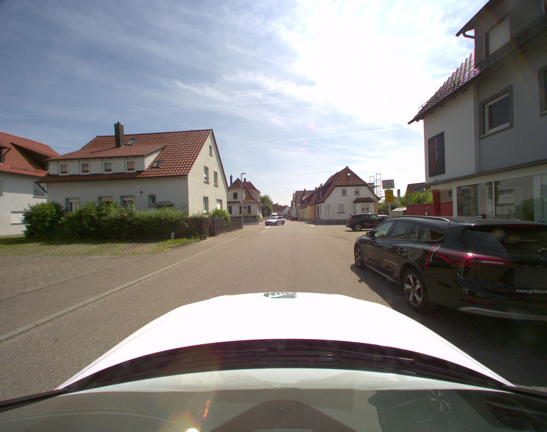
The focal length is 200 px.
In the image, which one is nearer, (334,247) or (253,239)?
(334,247)

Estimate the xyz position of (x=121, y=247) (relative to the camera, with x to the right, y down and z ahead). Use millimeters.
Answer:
(-7710, 1603, 10152)

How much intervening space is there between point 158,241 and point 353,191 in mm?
29329

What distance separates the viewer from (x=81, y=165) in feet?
51.0

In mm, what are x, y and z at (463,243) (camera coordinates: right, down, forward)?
(2409, 362, 2645)

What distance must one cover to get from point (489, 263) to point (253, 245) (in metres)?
9.39

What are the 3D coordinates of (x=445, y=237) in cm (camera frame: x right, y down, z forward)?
(233, 32, 283)

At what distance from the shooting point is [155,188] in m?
15.0

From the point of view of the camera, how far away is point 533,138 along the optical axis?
6603mm

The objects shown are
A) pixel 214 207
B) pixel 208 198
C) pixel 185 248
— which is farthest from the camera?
pixel 214 207

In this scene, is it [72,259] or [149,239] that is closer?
[72,259]

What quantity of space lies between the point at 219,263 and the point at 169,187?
1081cm

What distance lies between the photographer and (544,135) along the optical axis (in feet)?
20.8

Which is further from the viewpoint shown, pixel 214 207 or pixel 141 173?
pixel 214 207

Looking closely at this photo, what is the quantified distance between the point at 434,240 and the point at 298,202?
75.4 meters

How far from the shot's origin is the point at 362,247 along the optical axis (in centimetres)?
552

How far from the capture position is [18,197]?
20440 mm

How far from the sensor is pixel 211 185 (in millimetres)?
19398

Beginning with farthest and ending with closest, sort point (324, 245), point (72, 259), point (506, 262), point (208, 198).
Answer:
point (208, 198), point (324, 245), point (72, 259), point (506, 262)

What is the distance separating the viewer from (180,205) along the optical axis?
1491 centimetres

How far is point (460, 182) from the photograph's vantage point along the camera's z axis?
9187mm

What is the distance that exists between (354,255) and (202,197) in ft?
46.5

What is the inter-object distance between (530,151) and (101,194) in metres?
23.0
